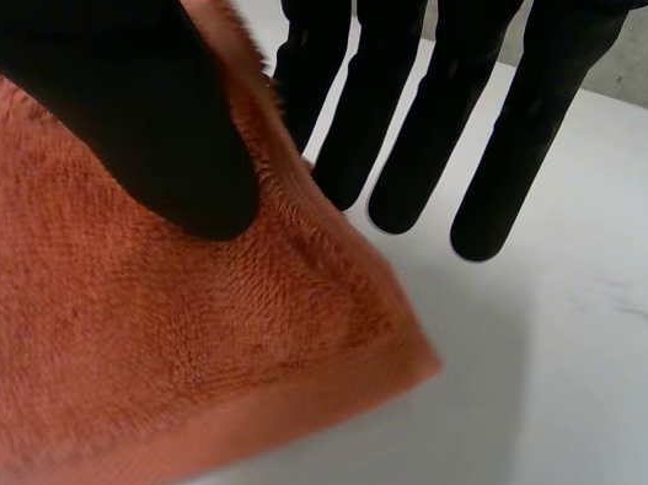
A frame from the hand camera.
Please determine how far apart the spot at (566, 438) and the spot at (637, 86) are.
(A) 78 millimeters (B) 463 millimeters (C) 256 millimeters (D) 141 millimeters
B
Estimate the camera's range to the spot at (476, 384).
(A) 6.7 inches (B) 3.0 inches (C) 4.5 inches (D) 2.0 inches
A
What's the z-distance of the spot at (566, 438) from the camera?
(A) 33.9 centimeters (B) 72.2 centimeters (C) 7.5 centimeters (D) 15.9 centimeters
D
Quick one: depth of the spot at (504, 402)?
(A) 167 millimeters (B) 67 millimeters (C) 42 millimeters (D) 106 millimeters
A
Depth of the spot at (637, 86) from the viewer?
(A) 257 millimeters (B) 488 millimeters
B
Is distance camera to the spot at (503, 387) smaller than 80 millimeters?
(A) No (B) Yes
A
